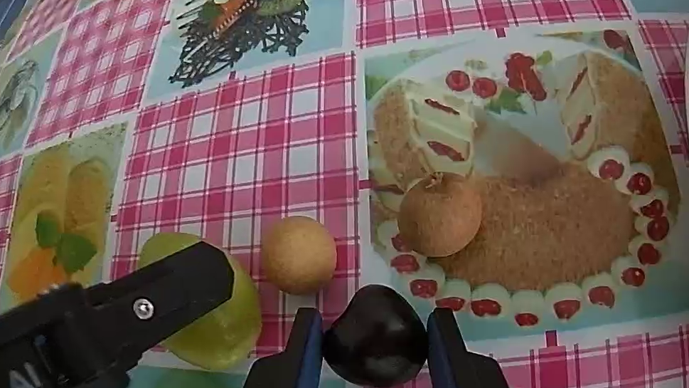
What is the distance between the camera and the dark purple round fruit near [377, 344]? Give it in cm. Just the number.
11.2

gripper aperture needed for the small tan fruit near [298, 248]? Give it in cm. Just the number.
2.4

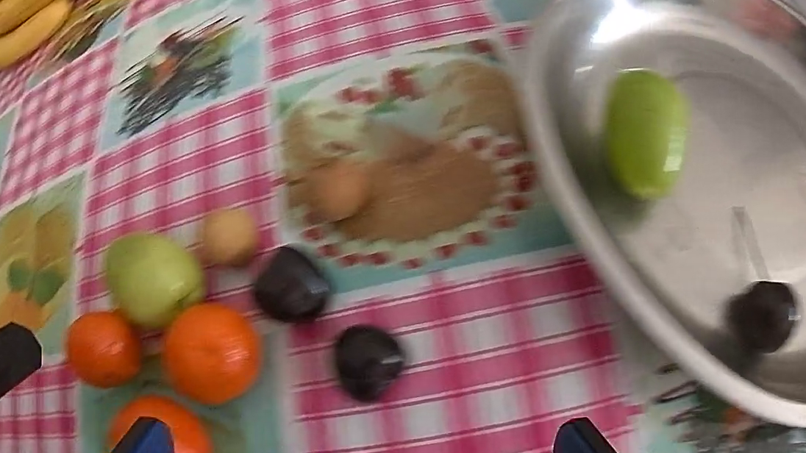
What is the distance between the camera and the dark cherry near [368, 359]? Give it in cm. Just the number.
14.6

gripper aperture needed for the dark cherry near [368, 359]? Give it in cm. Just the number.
2.4

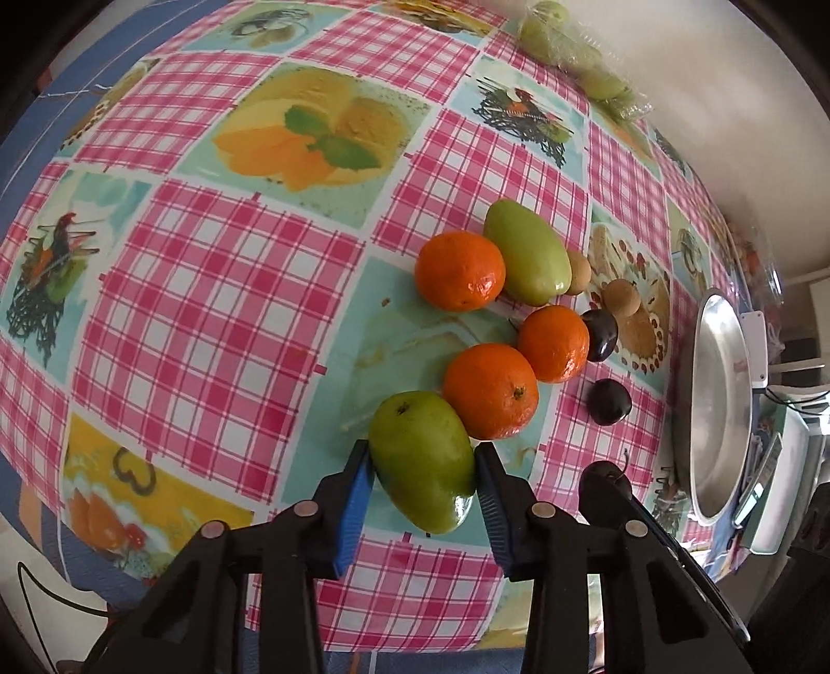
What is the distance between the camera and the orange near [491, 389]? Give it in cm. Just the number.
11.4

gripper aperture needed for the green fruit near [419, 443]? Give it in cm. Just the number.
3.4

